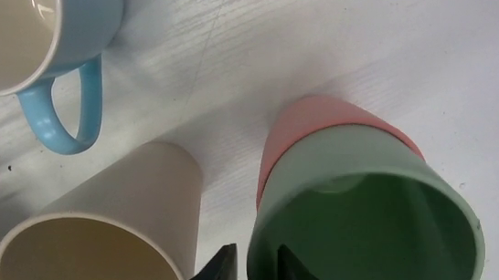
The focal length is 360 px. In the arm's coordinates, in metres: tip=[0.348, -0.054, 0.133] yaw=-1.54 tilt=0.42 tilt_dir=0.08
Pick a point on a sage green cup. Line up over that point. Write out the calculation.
Sage green cup: pixel (351, 196)
Going straight down, the gripper lands at: (254, 232)
Error right in the picture ≈ 0.056 m
Error up in the picture ≈ -0.019 m (as if seen from straight overhead; perspective puts the point's pixel above the landing spot)
Picture right, in the arm's axes = (cos(yaw), sin(yaw)) = (cos(-1.54), sin(-1.54)) = (0.031, -1.000)
Picture up, in the arm's axes = (-sin(yaw), cos(yaw)) = (1.000, 0.031)
Move = error right × picture right + error up × picture up = 0.056 × (0.031, -1.000) + (-0.019) × (1.000, 0.031) = (-0.017, -0.057) m
Target = tip + move = (0.348, -0.054) + (-0.017, -0.057) = (0.331, -0.111) m
Distance to move = √((-0.017)² + (-0.057)²) = 0.059 m
Lined up to begin with (within 0.02 m)? 0.059 ≥ 0.02, so no
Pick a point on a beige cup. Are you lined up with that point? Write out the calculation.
Beige cup: pixel (111, 246)
Going straight down, the gripper lands at: (254, 232)
Error right in the picture ≈ -0.095 m
Error up in the picture ≈ -0.053 m
Picture right, in the arm's axes = (cos(yaw), sin(yaw)) = (cos(-1.54), sin(-1.54)) = (0.031, -1.000)
Picture up, in the arm's axes = (-sin(yaw), cos(yaw)) = (1.000, 0.031)
Move = error right × picture right + error up × picture up = -0.095 × (0.031, -1.000) + (-0.053) × (1.000, 0.031) = (-0.056, 0.093) m
Target = tip + move = (0.348, -0.054) + (-0.056, 0.093) = (0.292, 0.039) m
Distance to move = √((-0.056)² + 0.093²) = 0.109 m
Lined up (within 0.02 m)? 0.109 ≥ 0.02, so no
